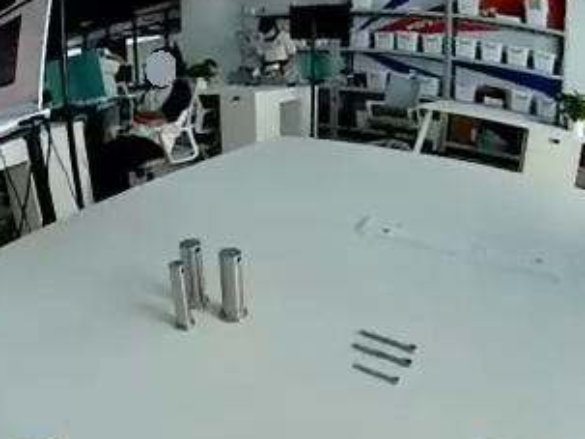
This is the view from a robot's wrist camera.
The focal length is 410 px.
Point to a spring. Can't see any spring.
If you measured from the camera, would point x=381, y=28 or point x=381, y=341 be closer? Point x=381, y=341.
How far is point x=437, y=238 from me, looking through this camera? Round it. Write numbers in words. Twenty-one inches.
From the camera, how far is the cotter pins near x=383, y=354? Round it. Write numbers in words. Twelve inches.
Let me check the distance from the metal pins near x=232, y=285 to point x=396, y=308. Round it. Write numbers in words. Six inches.
